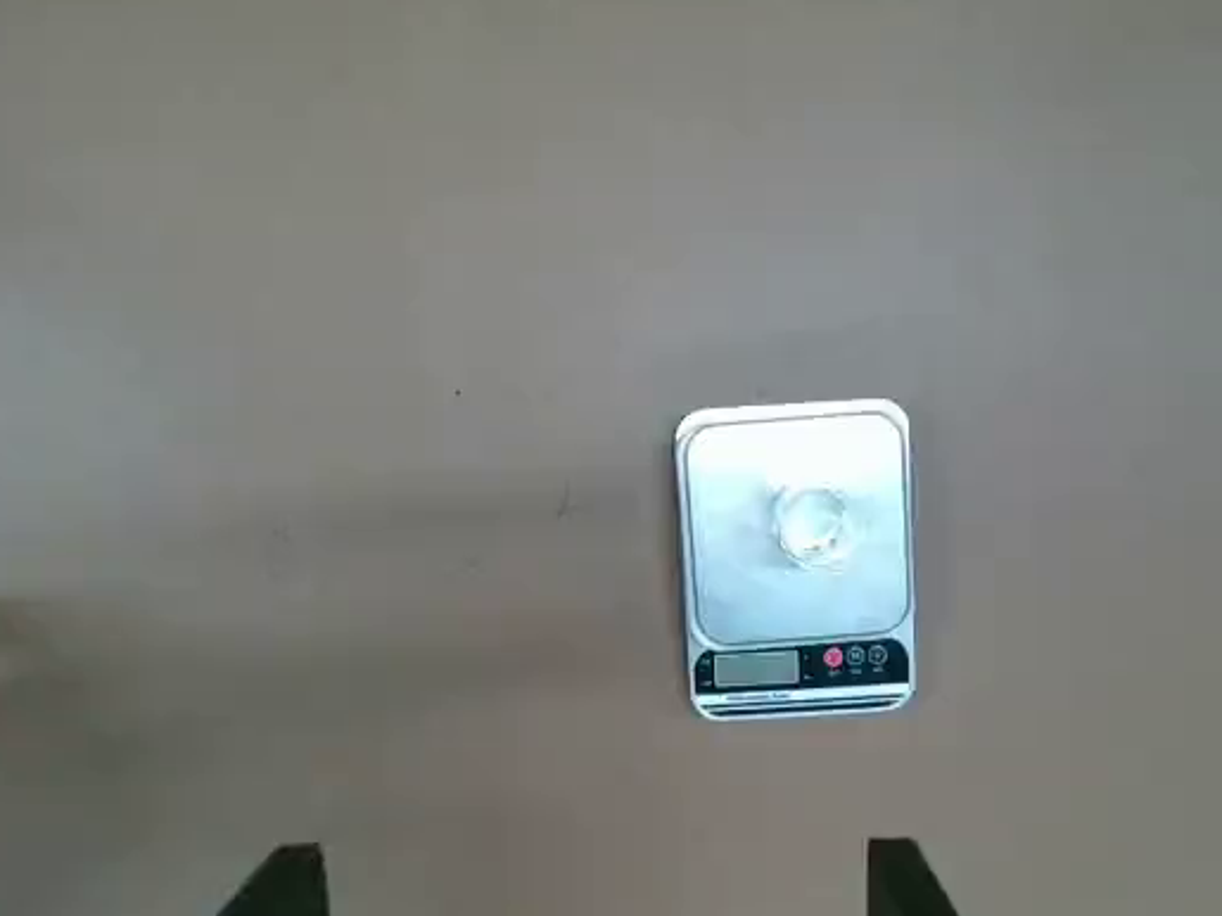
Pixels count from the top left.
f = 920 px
The scale — depth? (in m) Leave out the unit. 0.567
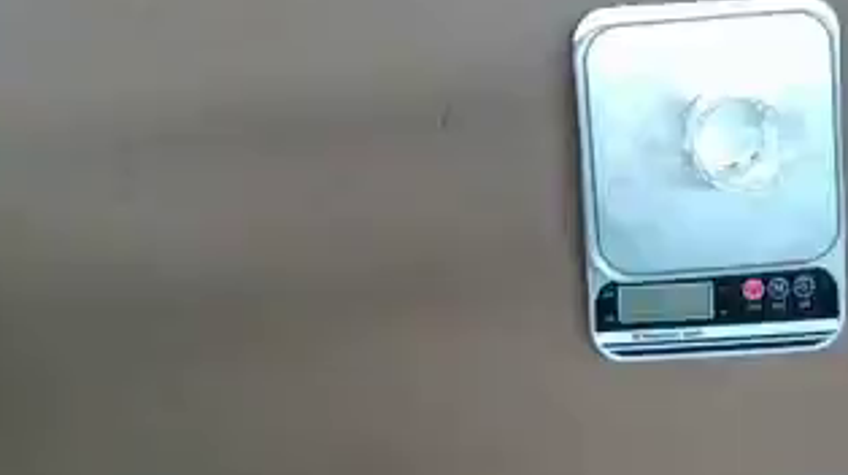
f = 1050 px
The scale — depth? (in m) Leave out the unit. 0.568
